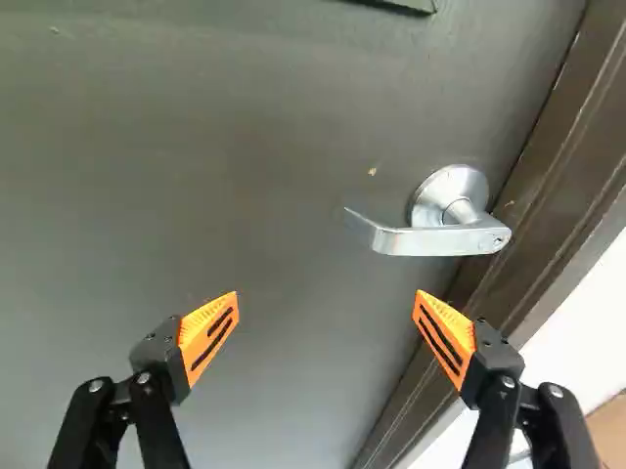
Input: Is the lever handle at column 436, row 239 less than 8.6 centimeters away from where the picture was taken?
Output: no
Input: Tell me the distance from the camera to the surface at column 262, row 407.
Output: 42.1 centimeters, roughly.
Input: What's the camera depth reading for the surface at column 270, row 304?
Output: 28.7 centimeters or so.
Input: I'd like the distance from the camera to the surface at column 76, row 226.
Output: Looks like 20.2 centimeters.
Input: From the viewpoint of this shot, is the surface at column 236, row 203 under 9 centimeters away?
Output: no
